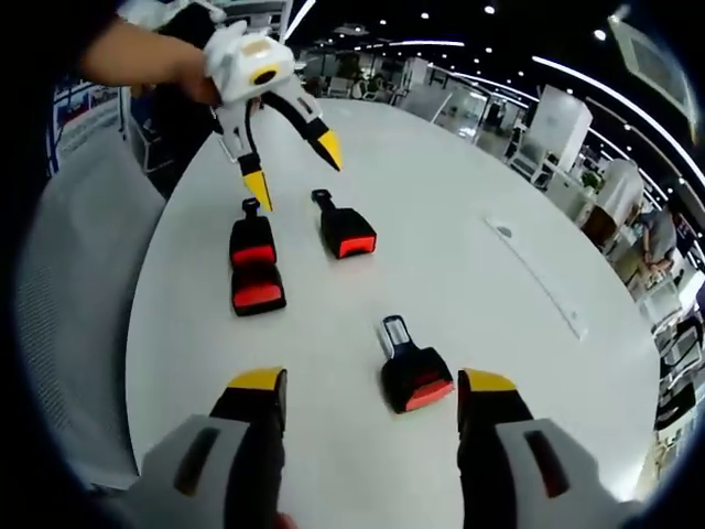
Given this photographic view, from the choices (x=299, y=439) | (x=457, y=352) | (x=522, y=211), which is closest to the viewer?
(x=299, y=439)

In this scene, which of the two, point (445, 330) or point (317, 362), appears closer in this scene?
point (317, 362)

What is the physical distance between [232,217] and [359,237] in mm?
193

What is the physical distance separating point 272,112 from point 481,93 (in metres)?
5.262

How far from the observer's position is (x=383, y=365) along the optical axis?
184mm

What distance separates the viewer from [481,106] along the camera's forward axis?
3536 millimetres

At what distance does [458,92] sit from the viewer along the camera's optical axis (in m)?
3.608

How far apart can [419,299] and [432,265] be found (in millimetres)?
64

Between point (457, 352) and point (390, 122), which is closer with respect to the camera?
point (457, 352)

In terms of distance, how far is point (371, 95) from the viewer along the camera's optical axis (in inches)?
166.45

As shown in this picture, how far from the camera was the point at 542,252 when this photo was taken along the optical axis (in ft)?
1.256

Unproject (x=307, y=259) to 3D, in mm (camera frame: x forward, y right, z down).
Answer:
(265, -62, -11)

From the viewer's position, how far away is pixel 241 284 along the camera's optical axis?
0.632 feet

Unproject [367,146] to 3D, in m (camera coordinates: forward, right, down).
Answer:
(0.591, 0.017, -0.346)

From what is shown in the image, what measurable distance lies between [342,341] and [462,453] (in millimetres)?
151

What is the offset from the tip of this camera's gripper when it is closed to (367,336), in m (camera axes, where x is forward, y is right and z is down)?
(0.086, 0.002, 0.001)

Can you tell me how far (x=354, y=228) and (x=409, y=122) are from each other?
1.065 meters

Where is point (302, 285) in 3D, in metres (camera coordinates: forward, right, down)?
(0.239, -0.062, 0.018)

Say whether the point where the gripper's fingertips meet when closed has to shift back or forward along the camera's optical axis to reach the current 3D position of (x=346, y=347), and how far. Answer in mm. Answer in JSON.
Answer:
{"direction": "forward", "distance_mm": 75}

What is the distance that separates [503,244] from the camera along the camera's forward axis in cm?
36.8

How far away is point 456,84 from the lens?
3.688 metres

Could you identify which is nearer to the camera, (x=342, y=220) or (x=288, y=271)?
(x=288, y=271)

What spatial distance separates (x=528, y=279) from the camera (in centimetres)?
31.3

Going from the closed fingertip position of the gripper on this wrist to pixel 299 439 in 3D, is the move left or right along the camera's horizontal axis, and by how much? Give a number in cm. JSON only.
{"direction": "left", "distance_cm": 5.1}

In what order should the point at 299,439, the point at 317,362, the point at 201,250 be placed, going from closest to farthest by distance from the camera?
the point at 299,439, the point at 317,362, the point at 201,250

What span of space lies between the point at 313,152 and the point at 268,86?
0.344 metres

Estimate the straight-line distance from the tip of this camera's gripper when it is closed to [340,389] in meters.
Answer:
0.065
